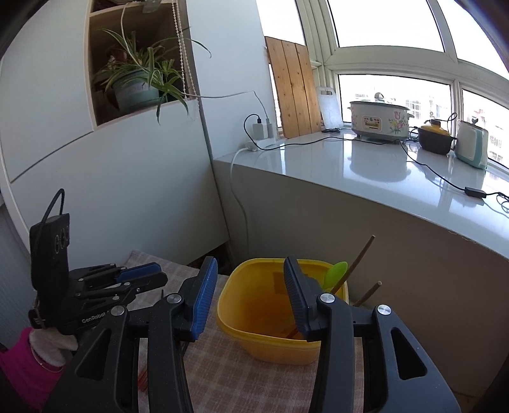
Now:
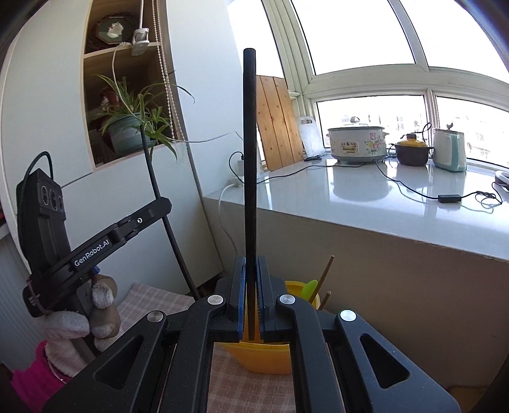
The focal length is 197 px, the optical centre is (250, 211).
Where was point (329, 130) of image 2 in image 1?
[352, 103]
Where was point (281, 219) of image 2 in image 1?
[302, 187]
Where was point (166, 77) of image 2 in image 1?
[180, 32]
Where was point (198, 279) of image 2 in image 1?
[202, 248]
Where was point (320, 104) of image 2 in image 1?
[341, 77]
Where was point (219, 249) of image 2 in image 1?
[227, 217]
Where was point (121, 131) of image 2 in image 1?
[126, 87]
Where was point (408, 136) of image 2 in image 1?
[432, 121]
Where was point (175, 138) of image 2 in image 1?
[187, 94]
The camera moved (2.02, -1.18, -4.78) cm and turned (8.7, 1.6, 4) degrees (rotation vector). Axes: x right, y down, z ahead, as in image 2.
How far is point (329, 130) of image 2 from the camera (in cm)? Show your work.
Same point in image 1: (352, 103)
Lens distortion: too large to triangulate
Depth ≈ 70.9 cm
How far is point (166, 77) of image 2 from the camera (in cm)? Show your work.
Same point in image 1: (180, 32)
Lens distortion: too large to triangulate
Depth ≈ 45.9 cm
